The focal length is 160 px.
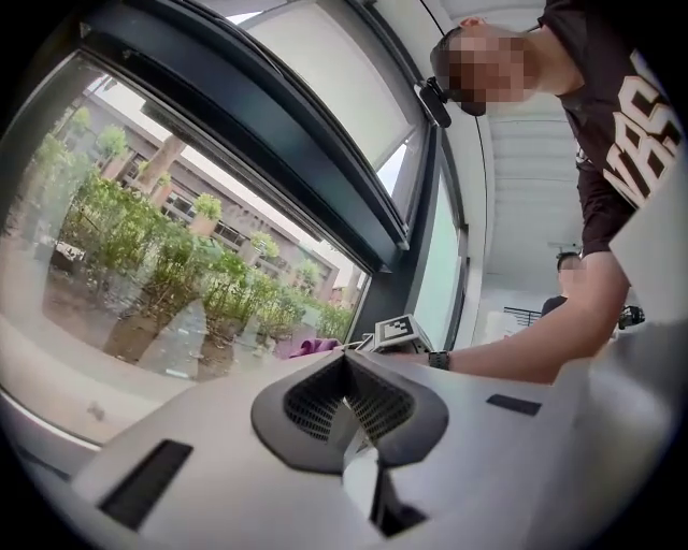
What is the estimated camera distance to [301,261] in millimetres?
312

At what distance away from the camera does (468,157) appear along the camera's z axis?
119.7 centimetres

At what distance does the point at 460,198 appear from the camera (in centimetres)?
173.5

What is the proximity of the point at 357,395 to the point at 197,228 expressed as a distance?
28.3cm

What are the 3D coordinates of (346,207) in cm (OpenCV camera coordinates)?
(0.4, -10.9, 25.5)

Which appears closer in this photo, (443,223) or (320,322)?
(320,322)

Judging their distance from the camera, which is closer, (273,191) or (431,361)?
(431,361)

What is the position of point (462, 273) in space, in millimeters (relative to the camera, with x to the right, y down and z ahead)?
(1606, -5, 1916)

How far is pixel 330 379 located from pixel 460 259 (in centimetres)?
249.1

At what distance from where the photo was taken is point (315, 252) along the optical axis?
33.0 cm

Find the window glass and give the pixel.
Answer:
(128, 322)

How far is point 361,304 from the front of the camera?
1.398ft

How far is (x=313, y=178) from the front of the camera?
20.4cm

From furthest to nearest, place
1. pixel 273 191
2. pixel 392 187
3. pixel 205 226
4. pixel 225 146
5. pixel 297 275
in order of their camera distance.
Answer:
pixel 392 187 → pixel 297 275 → pixel 273 191 → pixel 205 226 → pixel 225 146

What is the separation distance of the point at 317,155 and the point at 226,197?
152 mm

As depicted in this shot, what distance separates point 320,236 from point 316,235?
10mm

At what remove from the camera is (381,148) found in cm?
62.1

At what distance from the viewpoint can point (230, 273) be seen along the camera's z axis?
0.753ft
